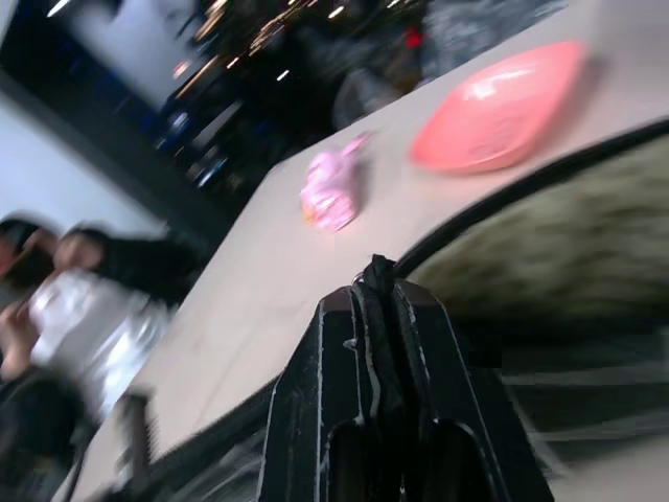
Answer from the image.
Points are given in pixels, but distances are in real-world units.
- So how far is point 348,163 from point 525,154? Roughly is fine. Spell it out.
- Twenty centimetres.
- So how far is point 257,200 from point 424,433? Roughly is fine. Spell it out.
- Seventy-five centimetres.
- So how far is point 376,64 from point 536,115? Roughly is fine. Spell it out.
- Sixty-seven centimetres.
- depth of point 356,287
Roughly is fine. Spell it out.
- Nine centimetres.
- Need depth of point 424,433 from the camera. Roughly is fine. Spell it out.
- Six centimetres.
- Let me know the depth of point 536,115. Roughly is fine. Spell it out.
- Thirty-four centimetres.
